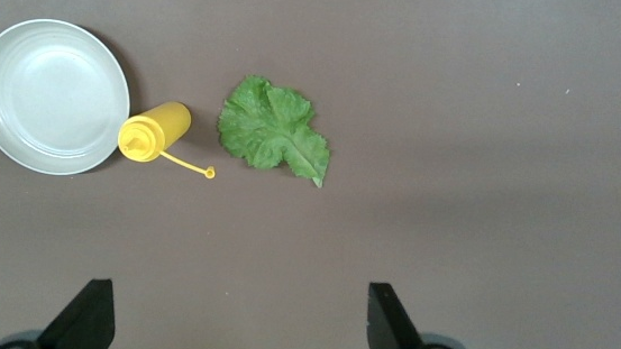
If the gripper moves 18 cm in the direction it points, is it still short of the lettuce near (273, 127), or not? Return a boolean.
True
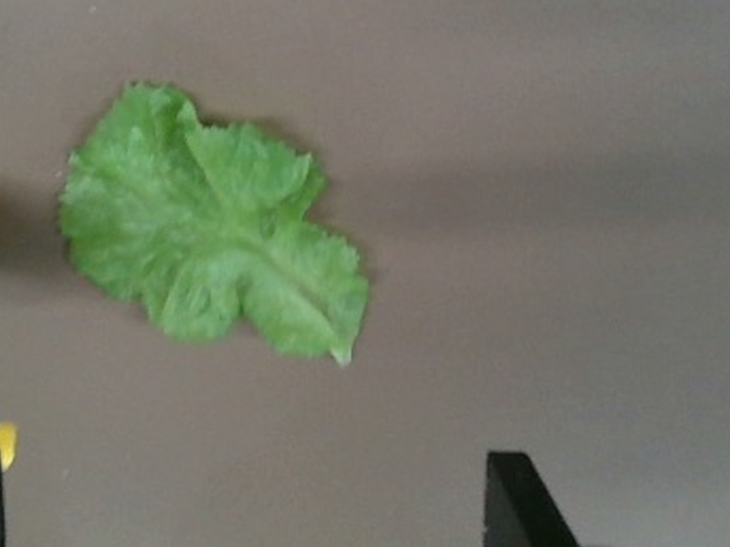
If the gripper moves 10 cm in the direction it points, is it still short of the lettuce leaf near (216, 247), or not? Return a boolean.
True
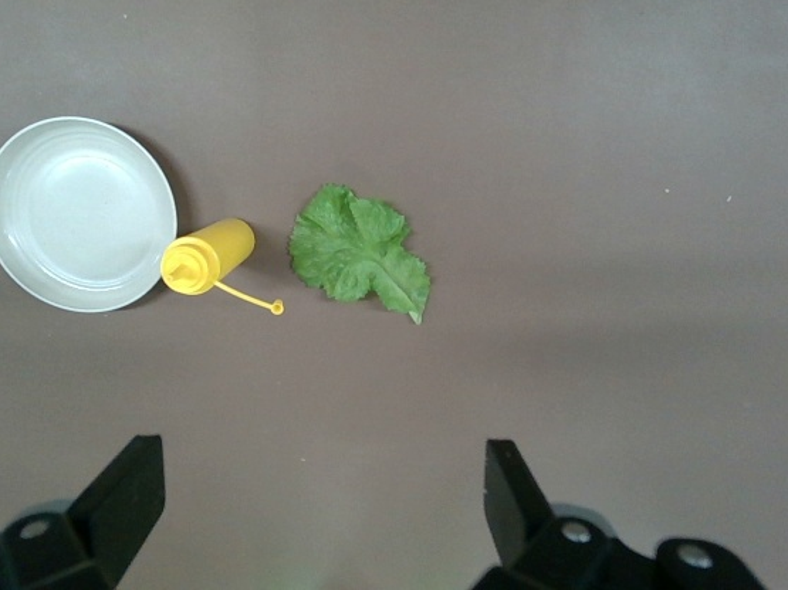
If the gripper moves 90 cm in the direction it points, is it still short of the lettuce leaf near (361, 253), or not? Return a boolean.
False
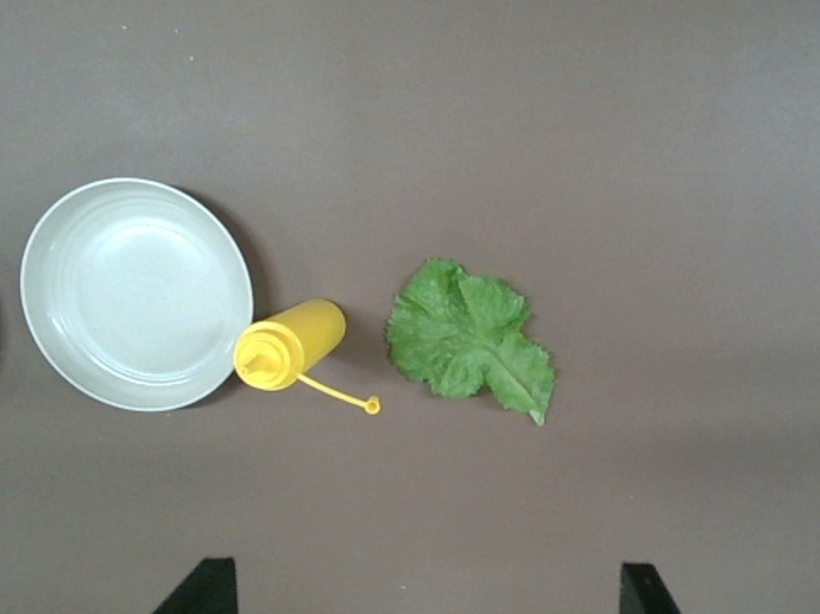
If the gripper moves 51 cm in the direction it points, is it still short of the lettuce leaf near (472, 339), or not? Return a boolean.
False
